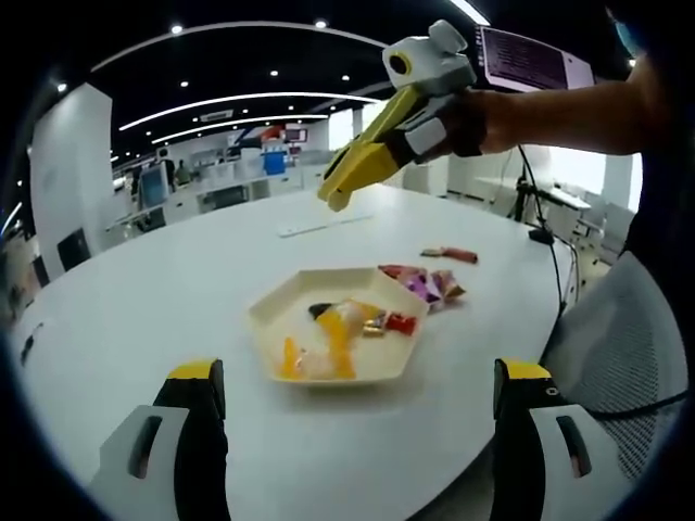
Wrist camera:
how far away is point 492,434 from the camera in this shot
In millimeters, please. 139 mm
In this picture, how far from the camera is point 396,399 (millimeters)? 192 mm
What's the distance between point 492,183 and point 325,448 (millimeters)? 4589 mm
How far back from the lens is point 179,290 (millimeters)? 351 mm
As seen in the photo, which lies farther from the camera: point 204,128 or point 333,445? Point 204,128
How far into the scene is point 325,448, counting from the camera (millimeters)? 147 mm
